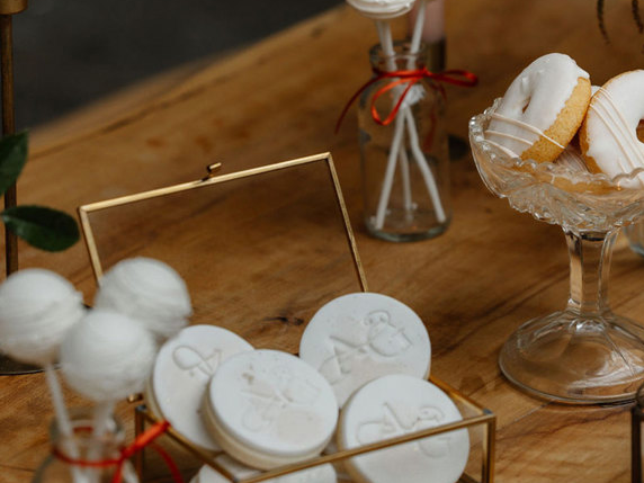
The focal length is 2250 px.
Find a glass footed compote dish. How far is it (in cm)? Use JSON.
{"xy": [591, 234], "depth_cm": 108.7}
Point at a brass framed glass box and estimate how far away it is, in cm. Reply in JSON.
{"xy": [267, 302], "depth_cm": 106.0}
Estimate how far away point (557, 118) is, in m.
1.045
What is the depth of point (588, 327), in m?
1.113
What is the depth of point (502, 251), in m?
1.241
